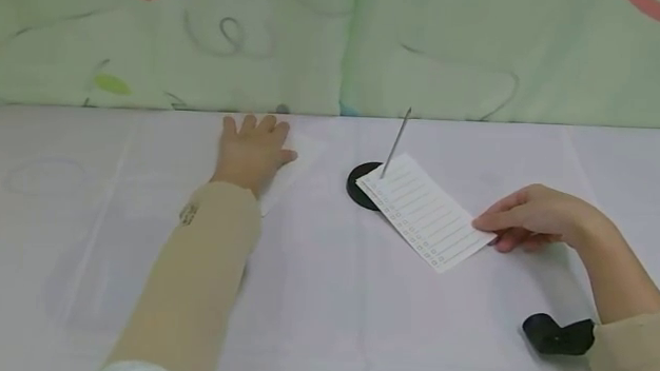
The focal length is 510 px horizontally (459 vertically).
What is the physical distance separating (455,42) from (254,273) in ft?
1.152

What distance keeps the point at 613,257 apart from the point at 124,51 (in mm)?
534

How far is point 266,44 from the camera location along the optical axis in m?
0.583

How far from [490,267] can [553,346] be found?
0.320 feet

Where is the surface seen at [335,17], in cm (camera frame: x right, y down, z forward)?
(0.6, -20.4, 55.1)

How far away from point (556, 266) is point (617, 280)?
4.11 inches

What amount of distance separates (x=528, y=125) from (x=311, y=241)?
13.31 inches

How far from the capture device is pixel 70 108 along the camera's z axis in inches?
24.90

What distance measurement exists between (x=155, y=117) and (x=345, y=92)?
245mm

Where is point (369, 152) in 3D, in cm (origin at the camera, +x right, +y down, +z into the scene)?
(4.6, -4.4, 61.7)

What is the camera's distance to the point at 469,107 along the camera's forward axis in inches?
25.96

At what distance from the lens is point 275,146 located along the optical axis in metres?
0.576

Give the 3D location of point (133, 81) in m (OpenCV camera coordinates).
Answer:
(-0.241, -0.140, 0.600)

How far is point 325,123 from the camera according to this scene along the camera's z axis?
650 mm

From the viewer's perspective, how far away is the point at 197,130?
0.629 meters

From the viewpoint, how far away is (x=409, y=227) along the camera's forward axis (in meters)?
0.551

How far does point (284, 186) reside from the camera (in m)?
0.571

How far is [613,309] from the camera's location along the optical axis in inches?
17.19
